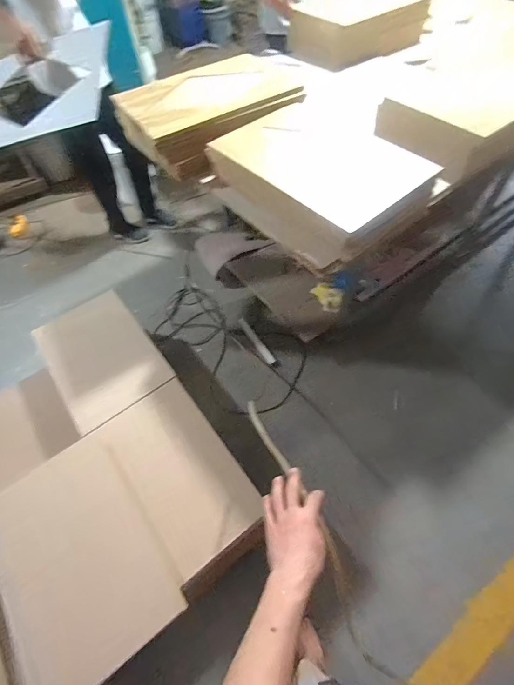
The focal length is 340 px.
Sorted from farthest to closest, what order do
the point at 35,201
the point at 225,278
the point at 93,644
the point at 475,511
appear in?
the point at 35,201, the point at 225,278, the point at 475,511, the point at 93,644

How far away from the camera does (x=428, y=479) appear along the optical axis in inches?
60.78

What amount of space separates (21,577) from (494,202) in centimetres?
276.3

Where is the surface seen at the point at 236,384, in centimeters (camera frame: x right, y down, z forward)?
(-10.0, 20.2, 165.7)

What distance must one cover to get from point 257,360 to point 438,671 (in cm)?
127.6

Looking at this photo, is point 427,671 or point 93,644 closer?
point 93,644

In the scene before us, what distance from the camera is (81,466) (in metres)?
1.045

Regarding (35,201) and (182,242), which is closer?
(182,242)

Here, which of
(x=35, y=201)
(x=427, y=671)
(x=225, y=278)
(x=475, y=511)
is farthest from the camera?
(x=35, y=201)

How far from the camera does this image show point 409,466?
1.644 m

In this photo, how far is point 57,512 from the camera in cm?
98.9

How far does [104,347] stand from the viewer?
4.486ft

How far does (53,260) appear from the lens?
2136 mm

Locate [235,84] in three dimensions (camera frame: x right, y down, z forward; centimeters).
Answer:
(-8.1, -98.9, 131.2)

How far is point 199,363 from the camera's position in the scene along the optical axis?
168.1cm

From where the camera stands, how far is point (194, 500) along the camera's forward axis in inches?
42.68

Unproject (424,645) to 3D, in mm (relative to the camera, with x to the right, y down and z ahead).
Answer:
(566, 1026, 1157)

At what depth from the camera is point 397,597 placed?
1.232 meters

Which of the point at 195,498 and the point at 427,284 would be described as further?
the point at 427,284

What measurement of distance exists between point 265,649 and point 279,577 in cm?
7.8

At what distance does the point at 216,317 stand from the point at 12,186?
1737 millimetres

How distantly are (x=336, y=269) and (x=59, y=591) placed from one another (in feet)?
3.767

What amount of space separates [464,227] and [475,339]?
0.684m
